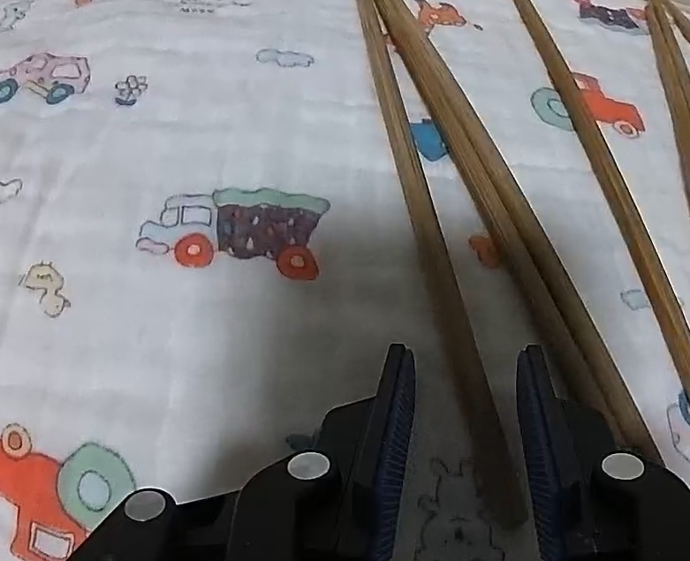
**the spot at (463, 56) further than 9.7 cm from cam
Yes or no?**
yes

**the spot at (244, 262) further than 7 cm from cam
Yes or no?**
yes

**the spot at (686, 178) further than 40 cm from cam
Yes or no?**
no

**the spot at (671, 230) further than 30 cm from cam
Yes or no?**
no

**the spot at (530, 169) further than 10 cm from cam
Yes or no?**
yes

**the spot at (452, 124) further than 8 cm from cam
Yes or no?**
yes

